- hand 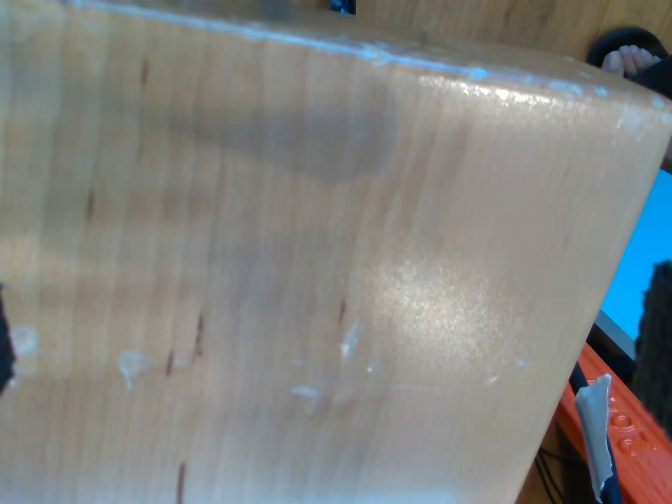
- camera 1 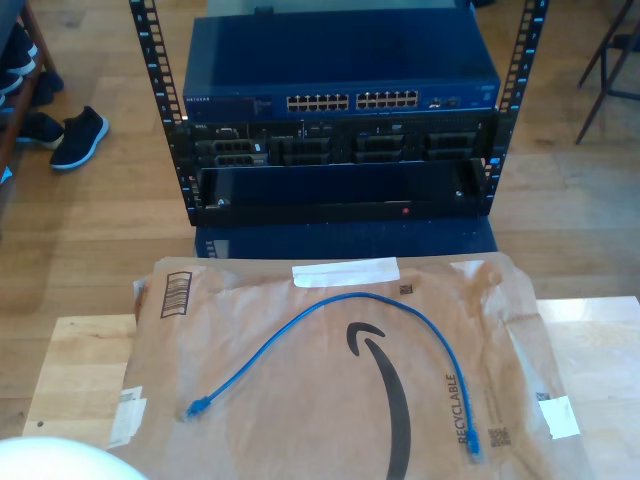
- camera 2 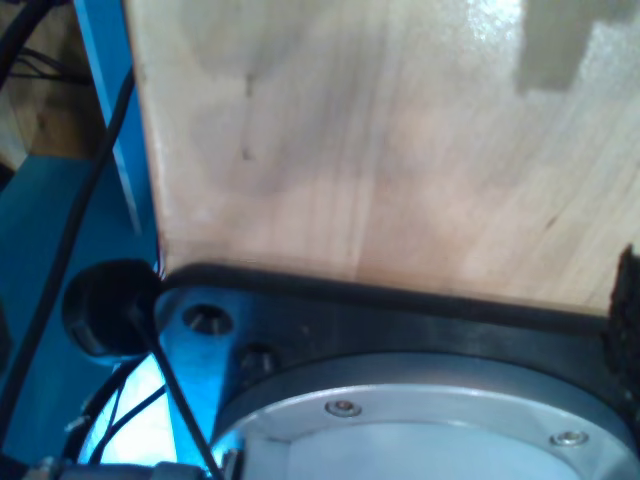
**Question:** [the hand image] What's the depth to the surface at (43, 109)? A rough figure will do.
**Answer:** 98 millimetres

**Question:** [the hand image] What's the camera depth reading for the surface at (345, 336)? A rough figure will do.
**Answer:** 132 millimetres

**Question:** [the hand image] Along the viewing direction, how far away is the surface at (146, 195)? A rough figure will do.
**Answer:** 108 millimetres

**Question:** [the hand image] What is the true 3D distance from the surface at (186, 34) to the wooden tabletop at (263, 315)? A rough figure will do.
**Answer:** 53 millimetres

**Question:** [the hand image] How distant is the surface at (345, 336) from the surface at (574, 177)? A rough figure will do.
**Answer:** 56 millimetres

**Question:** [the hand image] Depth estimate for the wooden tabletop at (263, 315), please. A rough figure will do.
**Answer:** 124 millimetres

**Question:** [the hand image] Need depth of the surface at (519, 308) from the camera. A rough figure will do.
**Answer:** 140 millimetres

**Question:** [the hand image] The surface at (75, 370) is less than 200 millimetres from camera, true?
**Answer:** yes

